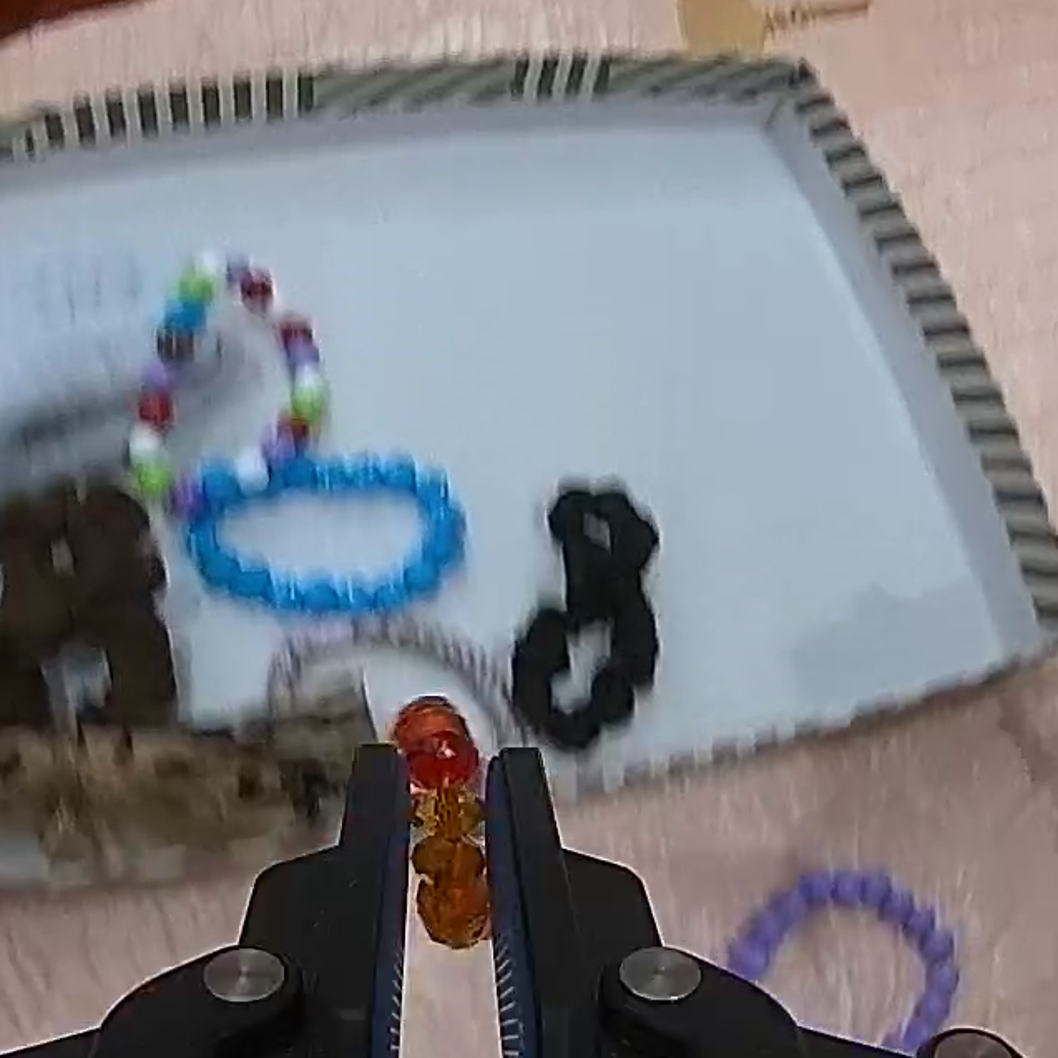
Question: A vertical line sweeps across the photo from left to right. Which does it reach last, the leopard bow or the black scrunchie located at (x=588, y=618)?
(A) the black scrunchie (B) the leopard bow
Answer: (A) the black scrunchie

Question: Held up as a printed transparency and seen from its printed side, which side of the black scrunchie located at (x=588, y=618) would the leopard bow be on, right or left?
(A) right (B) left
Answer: (B) left

